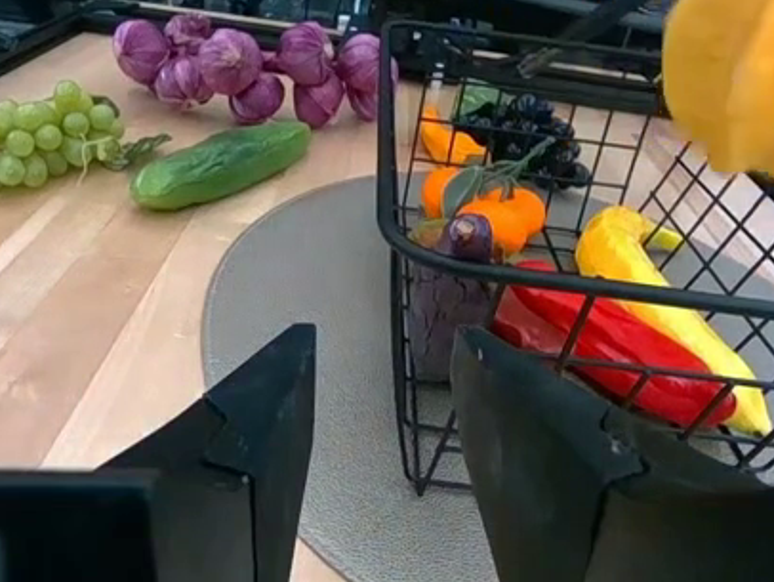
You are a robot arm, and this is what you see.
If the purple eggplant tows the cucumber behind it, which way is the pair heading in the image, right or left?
Right

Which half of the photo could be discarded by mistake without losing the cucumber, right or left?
Right

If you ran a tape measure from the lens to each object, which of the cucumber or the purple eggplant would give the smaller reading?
The purple eggplant

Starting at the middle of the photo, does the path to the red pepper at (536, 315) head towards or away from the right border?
Towards

